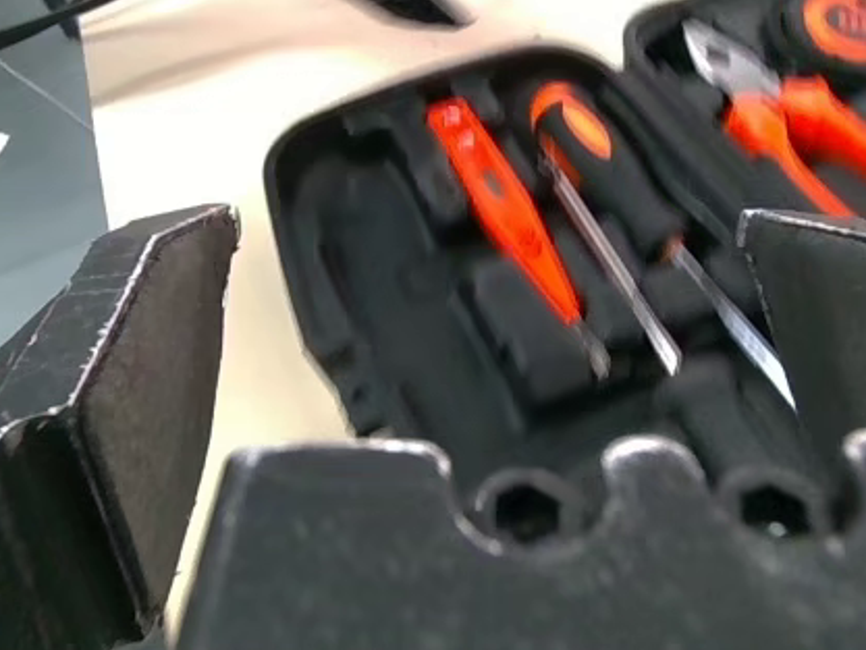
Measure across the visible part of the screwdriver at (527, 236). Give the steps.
True size ≈ 1.7 cm
Edges: (502, 252), (544, 226)
Apparent size = sqrt((544 - 502)^2 + (252 - 226)^2) = 49 px
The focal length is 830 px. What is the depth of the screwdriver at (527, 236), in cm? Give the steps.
Distance from the camera = focal length * true size / apparent size = 830 * 1.7 / 49 = 28.8 cm
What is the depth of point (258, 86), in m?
0.368
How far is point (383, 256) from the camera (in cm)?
28.8
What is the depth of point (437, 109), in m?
0.316
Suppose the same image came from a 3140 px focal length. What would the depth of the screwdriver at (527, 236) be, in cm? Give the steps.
Distance from the camera = focal length * true size / apparent size = 3140 * 1.7 / 49 = 108.9 cm
